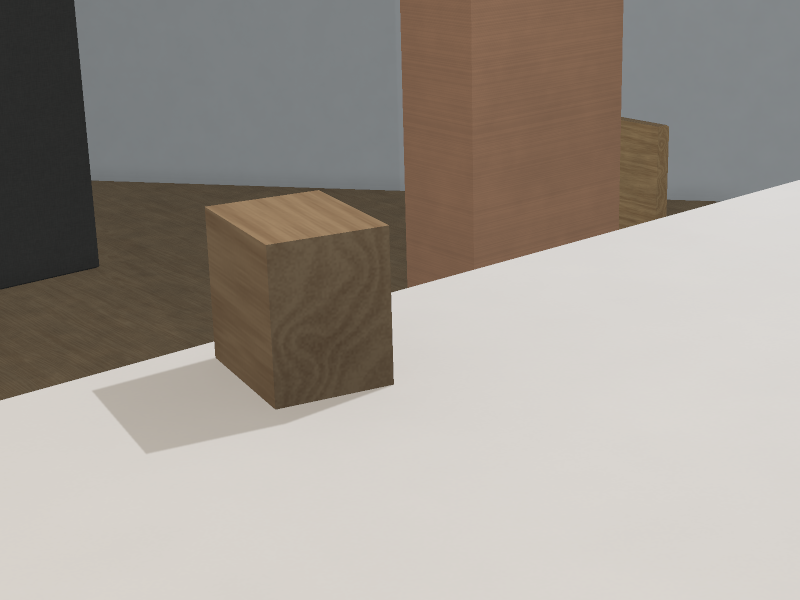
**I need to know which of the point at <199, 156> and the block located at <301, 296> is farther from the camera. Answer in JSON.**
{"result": "point at <199, 156>"}

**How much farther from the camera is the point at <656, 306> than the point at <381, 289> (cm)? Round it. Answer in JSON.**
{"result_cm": 6}

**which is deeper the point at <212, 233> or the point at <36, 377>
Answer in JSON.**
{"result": "point at <36, 377>"}

